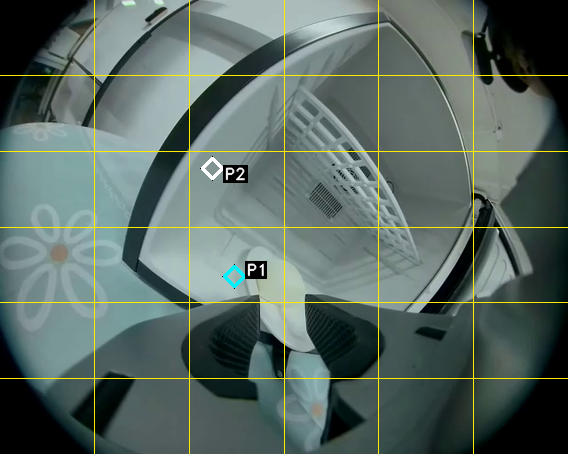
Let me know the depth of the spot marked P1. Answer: 6.1 in.
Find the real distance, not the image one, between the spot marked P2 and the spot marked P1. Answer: 4.8 in.
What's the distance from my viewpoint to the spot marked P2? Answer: 4.0 in.
